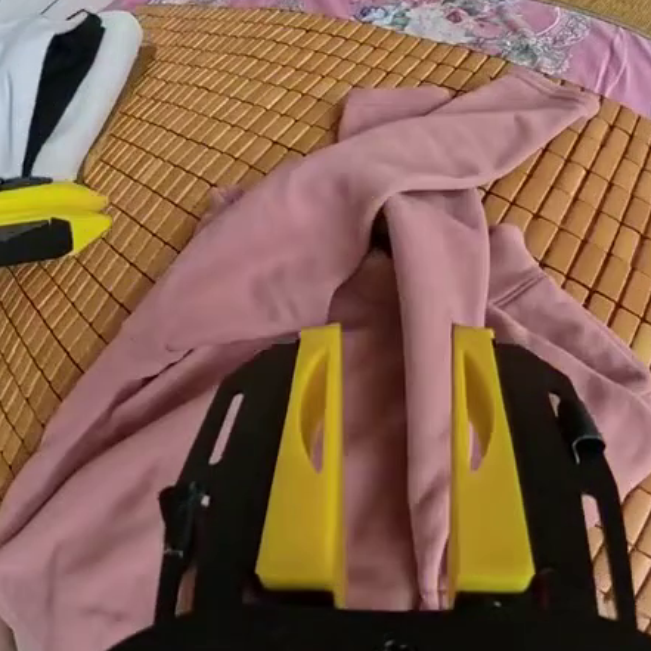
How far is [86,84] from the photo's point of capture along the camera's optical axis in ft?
1.607

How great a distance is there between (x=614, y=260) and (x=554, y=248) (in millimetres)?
57

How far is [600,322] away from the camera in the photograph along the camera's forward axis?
0.903ft

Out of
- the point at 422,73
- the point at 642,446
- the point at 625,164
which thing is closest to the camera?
the point at 642,446

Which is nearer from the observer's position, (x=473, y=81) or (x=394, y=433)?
(x=394, y=433)

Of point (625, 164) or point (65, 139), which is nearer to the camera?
point (625, 164)

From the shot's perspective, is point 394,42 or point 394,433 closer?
point 394,433

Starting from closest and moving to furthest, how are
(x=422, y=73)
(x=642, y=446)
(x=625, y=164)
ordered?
1. (x=642, y=446)
2. (x=625, y=164)
3. (x=422, y=73)

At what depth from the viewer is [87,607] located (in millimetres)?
317

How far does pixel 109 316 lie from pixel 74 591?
0.288m

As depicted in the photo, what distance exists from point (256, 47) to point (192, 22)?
243 millimetres

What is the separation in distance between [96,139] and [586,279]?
67.4 centimetres

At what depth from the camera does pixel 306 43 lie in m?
0.526

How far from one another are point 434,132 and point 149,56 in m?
0.573

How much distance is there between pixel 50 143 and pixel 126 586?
0.531 metres

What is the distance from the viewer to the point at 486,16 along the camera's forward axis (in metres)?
0.466

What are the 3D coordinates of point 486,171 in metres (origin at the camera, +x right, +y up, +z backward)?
(0.146, 0.144, -0.349)

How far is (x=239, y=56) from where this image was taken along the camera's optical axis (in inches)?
22.00

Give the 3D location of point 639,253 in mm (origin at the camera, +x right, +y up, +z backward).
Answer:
(280, 67, -298)

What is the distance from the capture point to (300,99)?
1.573ft

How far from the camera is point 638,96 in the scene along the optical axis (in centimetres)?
35.4

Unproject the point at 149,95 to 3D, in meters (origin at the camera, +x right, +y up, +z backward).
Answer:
(-0.295, 0.364, -0.587)

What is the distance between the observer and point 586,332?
27.1cm
